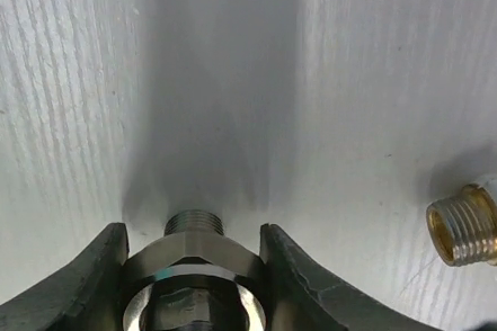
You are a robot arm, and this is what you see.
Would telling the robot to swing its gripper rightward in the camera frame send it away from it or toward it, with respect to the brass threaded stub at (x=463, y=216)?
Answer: toward it
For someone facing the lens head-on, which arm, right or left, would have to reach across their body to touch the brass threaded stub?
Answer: right
